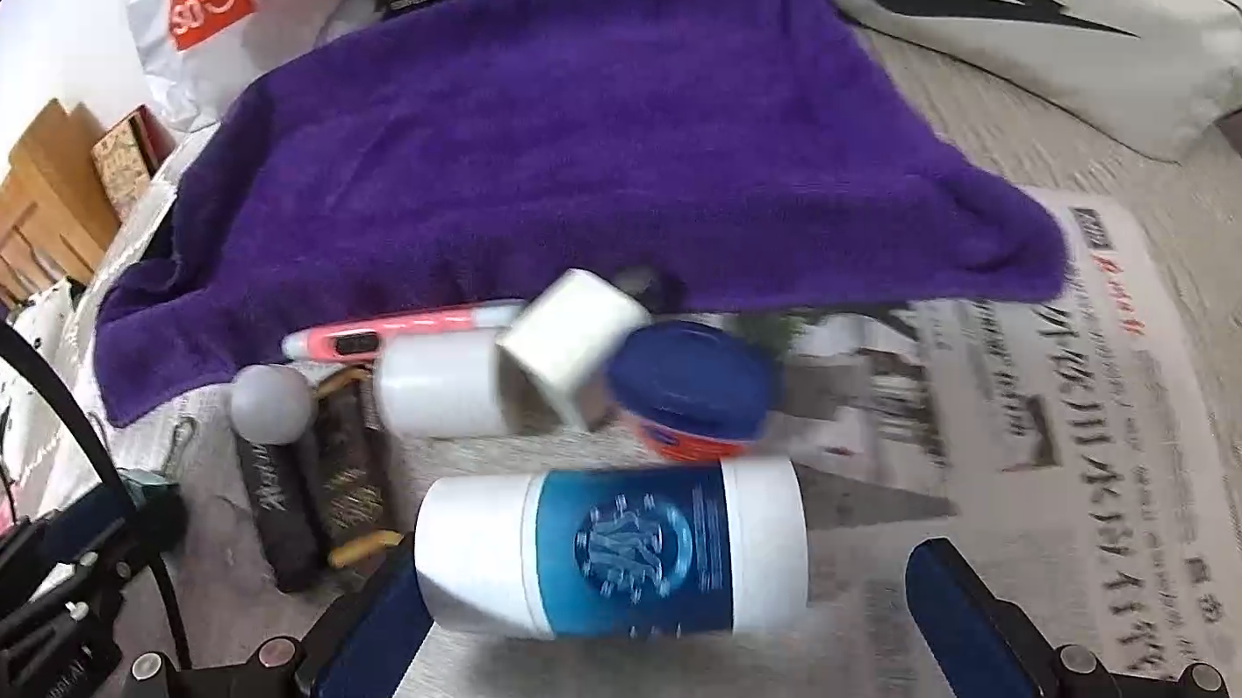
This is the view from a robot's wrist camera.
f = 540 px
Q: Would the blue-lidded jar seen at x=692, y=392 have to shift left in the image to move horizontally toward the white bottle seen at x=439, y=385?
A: yes
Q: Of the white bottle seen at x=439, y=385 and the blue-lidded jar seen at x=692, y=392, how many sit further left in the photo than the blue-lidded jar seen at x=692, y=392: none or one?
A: one
